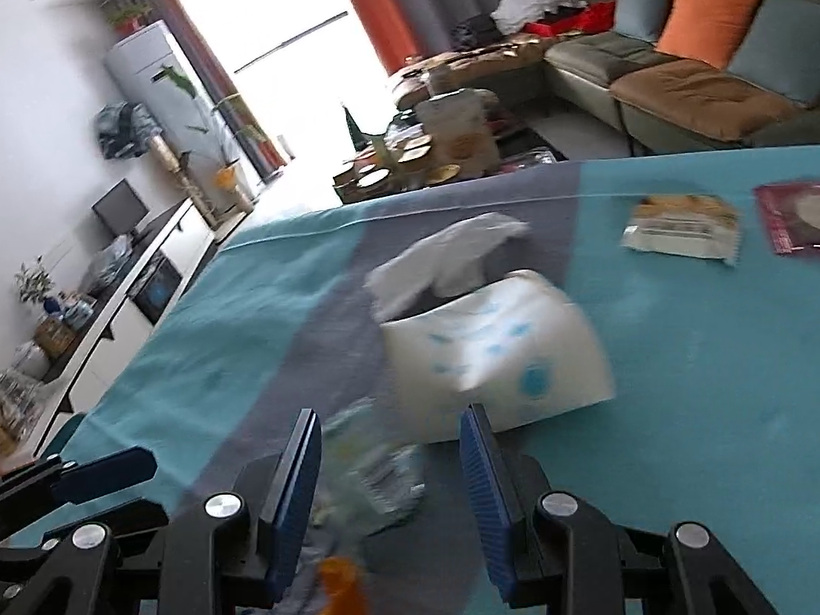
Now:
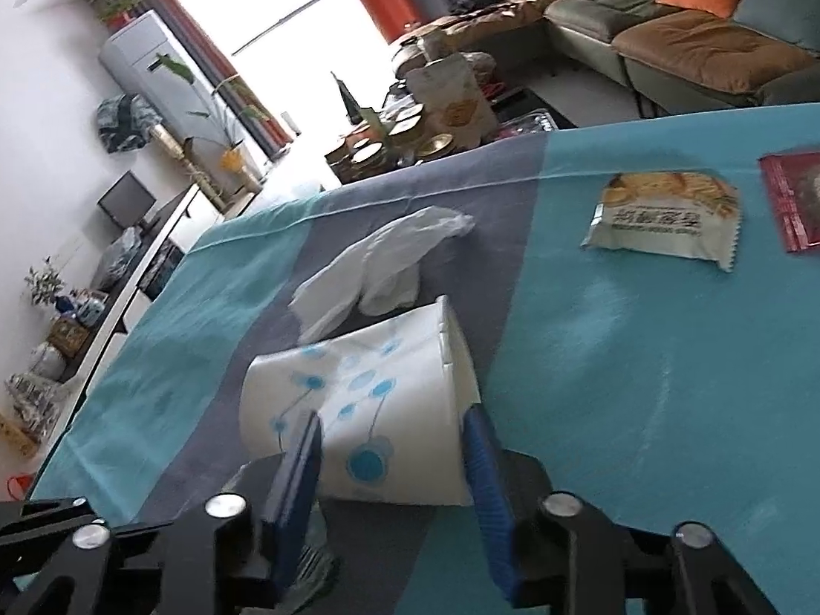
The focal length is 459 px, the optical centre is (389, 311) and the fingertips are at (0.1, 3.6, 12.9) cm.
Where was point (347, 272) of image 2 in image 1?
[422, 261]
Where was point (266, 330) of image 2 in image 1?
[329, 313]
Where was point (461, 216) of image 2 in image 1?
[517, 222]
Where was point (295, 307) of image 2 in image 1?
[371, 288]
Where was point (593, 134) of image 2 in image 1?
[621, 164]
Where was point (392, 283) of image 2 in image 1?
[463, 271]
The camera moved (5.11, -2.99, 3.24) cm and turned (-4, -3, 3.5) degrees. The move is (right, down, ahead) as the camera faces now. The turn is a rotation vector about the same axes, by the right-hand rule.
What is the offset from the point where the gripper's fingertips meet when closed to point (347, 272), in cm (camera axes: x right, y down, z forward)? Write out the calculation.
Match in image 1: (422, 261)
Lens distortion: small
Without the rotation = (422, 261) rotated by (4, 3, -3.5) degrees = (443, 225)
Disparity in x = 443 - 347 = 96 px
Pixels from centre = 443 - 389 = 54 px
Depth = (focal length × move right - pixels from centre × move ahead) / disparity = (459 × 5.11 - 54 × 3.24) / 96 = (2345.49 - 174.96) / 96 = 2170.53 / 96 = 22.6 cm
Right of the camera = (x - centre x) × depth / focal length = (347 - 389) × 22.6 / 459 = -2.1 cm
Down from the camera = (y - centre y) × depth / focal length = (272 - 311) × 22.6 / 459 = -1.9 cm
Offset = (right, down, depth) - fingertips = (-2.1, -1.9, 22.6) - (0.1, 3.6, 12.9) = (-2.2, -5.5, 9.7) cm
Is that point where the fingertips would close? no
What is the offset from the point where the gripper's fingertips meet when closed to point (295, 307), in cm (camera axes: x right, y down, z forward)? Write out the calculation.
Match in image 1: (371, 288)
Lens distortion: small
Without the rotation = (371, 288) rotated by (4, 3, -3.5) degrees = (393, 256)
Disparity in x = 393 - 295 = 98 px
Pixels from centre = 393 - 389 = 4 px
Depth = (focal length × move right - pixels from centre × move ahead) / disparity = (459 × 5.11 - 4 × 3.24) / 98 = (2345.49 - 12.96) / 98 = 2332.53 / 98 = 23.8 cm
Right of the camera = (x - centre x) × depth / focal length = (295 - 389) × 23.8 / 459 = -4.9 cm
Down from the camera = (y - centre y) × depth / focal length = (307 - 311) × 23.8 / 459 = -0.2 cm
Offset = (right, down, depth) - fingertips = (-4.9, -0.2, 23.8) - (0.1, 3.6, 12.9) = (-5.0, -3.8, 10.9) cm
Is that point where the fingertips would close? no
